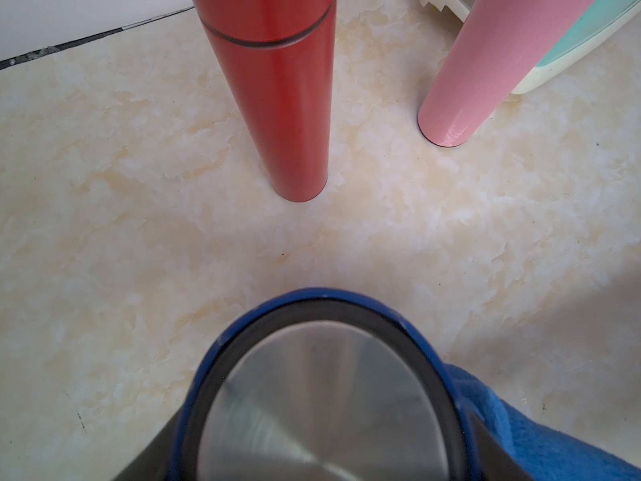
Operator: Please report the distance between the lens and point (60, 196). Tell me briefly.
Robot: Looks like 29.1 centimeters.
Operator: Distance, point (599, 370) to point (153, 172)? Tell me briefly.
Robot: Best guess: 48.8 centimeters.
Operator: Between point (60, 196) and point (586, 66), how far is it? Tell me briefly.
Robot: approx 62.8 centimeters
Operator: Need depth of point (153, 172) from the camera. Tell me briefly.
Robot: Around 29.6 centimeters.
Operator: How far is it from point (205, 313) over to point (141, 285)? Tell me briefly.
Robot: Somewhere around 7.2 centimeters.
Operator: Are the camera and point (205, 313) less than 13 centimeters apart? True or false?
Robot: False
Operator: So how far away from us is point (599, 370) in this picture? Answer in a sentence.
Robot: It's roughly 26.1 centimeters from the lens.
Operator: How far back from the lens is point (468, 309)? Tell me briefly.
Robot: 27.1 centimeters from the camera.
